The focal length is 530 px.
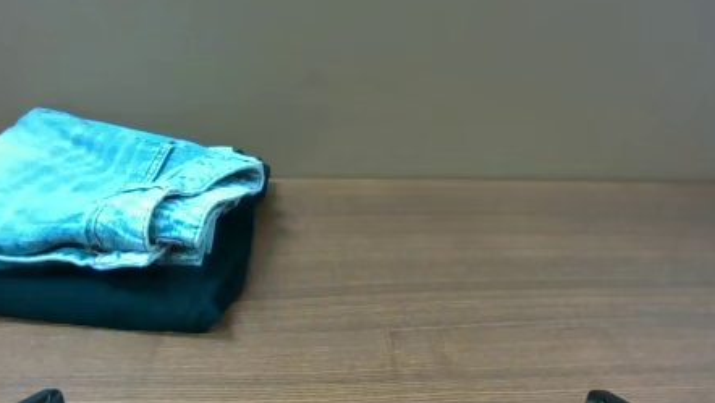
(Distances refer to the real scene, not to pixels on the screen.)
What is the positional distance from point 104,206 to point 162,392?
0.451 ft

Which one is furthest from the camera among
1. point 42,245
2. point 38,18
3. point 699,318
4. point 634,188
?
point 634,188

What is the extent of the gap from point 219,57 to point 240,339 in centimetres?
32.1

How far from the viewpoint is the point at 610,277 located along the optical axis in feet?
1.568

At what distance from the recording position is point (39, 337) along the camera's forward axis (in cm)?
35.3

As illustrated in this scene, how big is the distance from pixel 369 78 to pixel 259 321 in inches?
12.31

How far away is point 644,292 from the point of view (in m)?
0.460

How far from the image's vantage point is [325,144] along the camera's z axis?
0.617 meters

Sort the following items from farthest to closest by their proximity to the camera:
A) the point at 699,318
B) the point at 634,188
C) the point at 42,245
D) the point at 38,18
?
1. the point at 634,188
2. the point at 38,18
3. the point at 699,318
4. the point at 42,245

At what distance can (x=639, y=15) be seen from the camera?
1.932 ft

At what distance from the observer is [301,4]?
1.780 ft

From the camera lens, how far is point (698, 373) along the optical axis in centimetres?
37.1

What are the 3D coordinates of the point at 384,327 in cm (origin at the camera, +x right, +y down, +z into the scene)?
(2.0, 9.5, 39.1)

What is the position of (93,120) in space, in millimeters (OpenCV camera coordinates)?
(-295, -90, 573)

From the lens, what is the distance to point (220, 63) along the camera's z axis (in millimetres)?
561

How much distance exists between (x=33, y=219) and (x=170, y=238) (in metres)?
0.102

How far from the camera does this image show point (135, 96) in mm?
566

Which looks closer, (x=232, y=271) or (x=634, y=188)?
(x=232, y=271)

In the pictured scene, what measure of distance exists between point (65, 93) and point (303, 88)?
0.257m

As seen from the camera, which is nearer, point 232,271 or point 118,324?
point 118,324

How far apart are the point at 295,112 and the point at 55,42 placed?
257mm

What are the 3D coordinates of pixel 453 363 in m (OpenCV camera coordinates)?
(0.066, 0.112, 0.362)

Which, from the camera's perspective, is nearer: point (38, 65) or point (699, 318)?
point (699, 318)
